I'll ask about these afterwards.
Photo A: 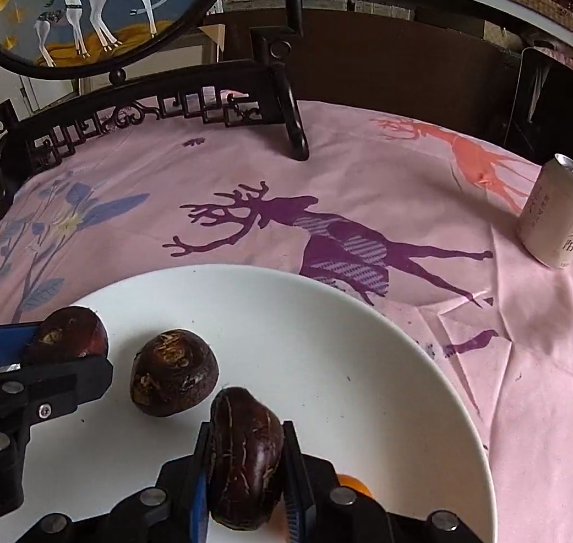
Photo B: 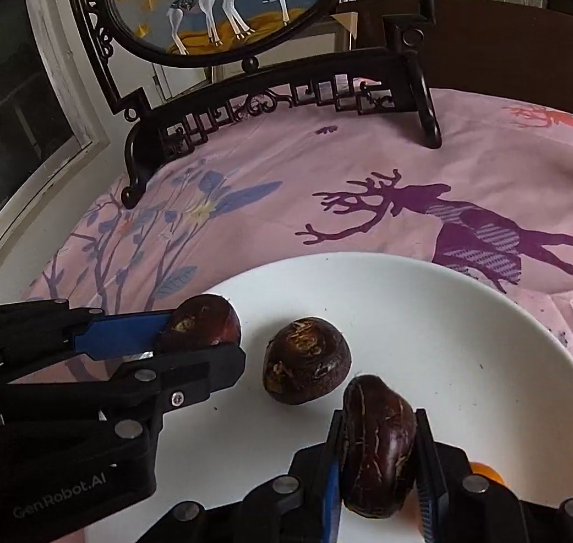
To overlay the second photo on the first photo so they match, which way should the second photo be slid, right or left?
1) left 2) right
1
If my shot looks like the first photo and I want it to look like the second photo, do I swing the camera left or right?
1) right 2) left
2
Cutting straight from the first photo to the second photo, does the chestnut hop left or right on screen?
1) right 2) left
1
